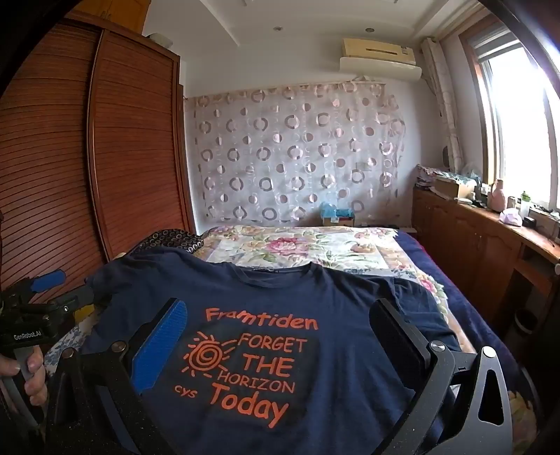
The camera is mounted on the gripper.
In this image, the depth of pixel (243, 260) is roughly 1.036 m.
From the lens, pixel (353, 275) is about 0.404 m away.
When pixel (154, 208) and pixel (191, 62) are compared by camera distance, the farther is pixel (191, 62).
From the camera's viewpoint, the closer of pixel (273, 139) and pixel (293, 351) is pixel (293, 351).
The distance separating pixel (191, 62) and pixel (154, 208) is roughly 1.911 m.
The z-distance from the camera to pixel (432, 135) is 1.579 m.
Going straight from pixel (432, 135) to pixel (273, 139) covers 1.585 m.
